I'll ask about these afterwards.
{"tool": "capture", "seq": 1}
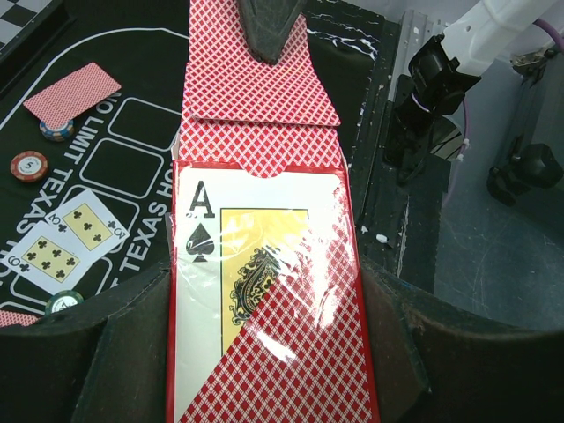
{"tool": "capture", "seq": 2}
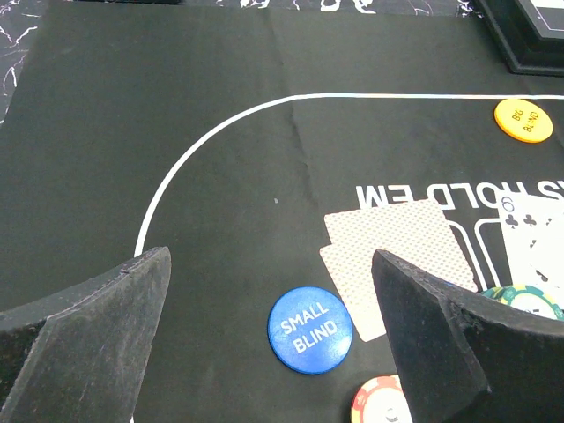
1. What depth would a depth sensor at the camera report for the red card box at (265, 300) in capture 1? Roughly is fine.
4 inches
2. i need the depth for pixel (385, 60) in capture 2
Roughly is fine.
13 inches
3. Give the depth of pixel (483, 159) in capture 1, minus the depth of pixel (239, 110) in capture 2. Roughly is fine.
12 inches
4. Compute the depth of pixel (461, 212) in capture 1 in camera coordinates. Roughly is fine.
21 inches
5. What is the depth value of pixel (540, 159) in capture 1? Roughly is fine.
19 inches
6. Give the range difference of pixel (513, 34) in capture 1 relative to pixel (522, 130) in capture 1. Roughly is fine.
-6 inches
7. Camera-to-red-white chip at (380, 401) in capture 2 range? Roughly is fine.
7 inches
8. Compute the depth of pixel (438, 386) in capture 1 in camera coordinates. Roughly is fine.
3 inches
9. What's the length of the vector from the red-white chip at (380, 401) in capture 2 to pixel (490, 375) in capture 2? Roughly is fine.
5 inches
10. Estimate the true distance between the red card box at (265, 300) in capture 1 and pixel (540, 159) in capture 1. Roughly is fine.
21 inches
